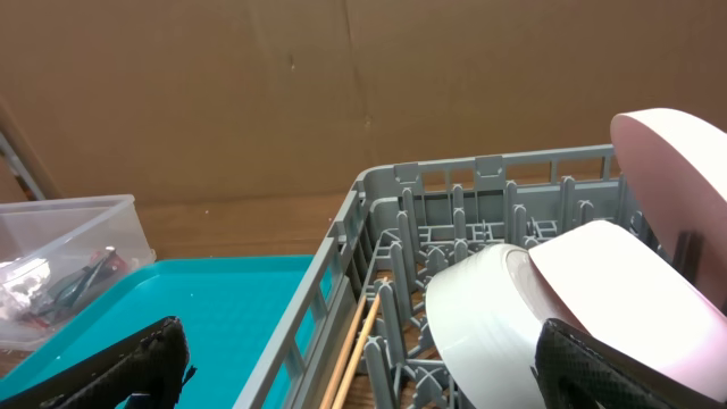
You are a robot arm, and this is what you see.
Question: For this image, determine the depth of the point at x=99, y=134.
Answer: Around 73.9 centimetres.

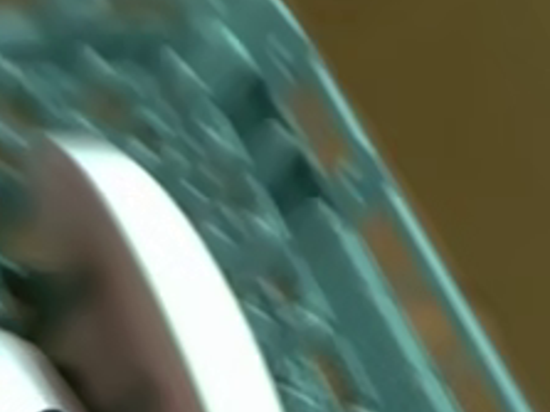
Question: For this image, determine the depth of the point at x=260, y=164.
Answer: Around 50.6 centimetres.

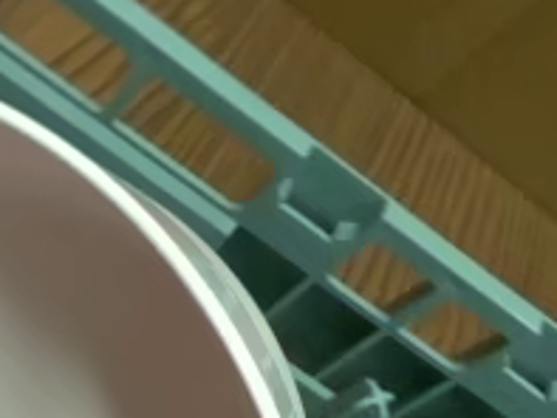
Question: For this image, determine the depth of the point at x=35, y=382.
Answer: Around 14.4 centimetres.

